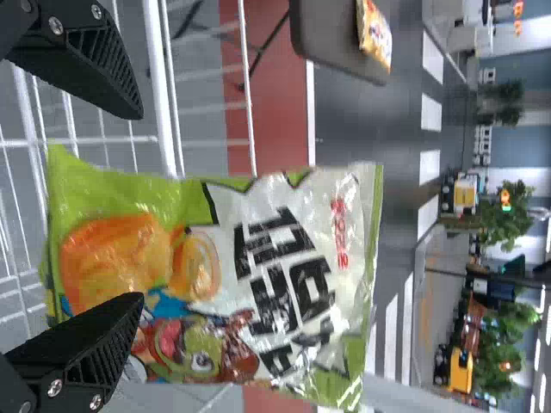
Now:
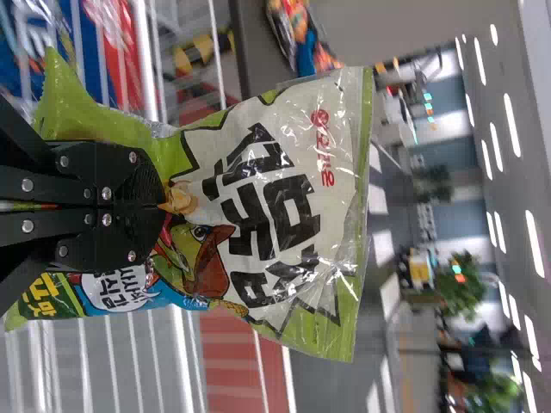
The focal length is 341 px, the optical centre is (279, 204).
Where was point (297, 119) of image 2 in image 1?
moved
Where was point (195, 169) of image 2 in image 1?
moved
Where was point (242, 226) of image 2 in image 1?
moved
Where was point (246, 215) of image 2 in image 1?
moved
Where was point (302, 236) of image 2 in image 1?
moved
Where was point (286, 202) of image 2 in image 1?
moved
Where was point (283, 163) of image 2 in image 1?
moved
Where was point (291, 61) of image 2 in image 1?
out of view
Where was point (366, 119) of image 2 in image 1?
moved
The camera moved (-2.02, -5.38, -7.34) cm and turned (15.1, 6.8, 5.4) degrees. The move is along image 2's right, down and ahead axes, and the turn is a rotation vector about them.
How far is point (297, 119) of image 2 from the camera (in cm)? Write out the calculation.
Same point in image 1: it moved, so can't triangulate
Estimated depth ≈ 17.5 cm
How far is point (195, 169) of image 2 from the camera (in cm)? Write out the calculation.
Same point in image 1: it moved, so can't triangulate
Estimated depth ≈ 19.2 cm
